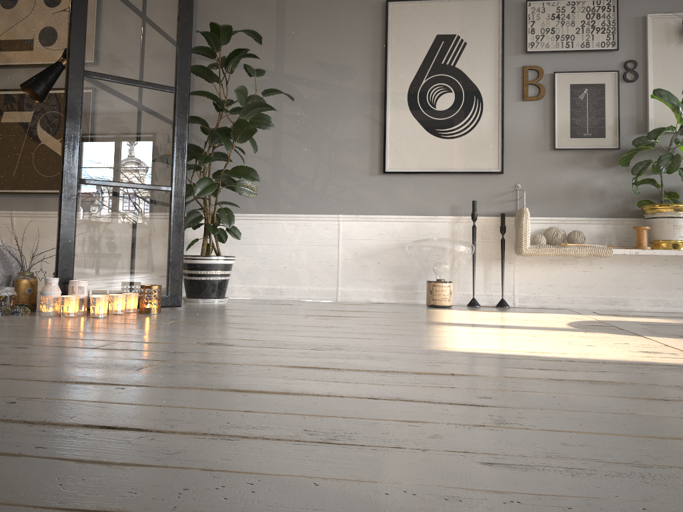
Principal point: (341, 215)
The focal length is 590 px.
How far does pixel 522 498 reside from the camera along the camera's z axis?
767 millimetres

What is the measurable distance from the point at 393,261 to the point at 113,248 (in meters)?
1.84

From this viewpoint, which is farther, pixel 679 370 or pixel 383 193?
pixel 383 193

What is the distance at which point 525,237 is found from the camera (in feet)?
11.9

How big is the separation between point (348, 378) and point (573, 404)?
534 millimetres

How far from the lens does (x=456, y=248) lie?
3.56m

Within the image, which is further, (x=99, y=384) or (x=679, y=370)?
(x=679, y=370)

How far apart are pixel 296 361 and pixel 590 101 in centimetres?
307

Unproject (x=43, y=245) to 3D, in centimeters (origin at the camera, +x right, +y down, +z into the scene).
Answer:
(-224, 22, 443)

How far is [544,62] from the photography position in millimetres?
4003

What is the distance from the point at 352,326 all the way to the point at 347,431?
157 cm

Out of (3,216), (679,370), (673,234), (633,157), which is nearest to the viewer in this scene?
(679,370)

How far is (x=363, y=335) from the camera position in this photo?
2346mm

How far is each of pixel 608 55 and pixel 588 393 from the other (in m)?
3.19

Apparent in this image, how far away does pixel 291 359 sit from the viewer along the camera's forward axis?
174cm

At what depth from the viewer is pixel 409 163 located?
160 inches

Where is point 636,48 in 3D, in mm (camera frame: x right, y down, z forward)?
(1963, -1114, 3924)

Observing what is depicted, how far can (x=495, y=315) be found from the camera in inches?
129

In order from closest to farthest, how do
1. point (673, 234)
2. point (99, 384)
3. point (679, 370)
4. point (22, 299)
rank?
1. point (99, 384)
2. point (679, 370)
3. point (22, 299)
4. point (673, 234)

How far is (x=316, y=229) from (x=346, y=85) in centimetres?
104

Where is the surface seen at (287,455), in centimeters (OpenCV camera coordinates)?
(-8, 37, 92)

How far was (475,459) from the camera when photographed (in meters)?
0.92

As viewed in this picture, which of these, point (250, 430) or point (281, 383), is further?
point (281, 383)
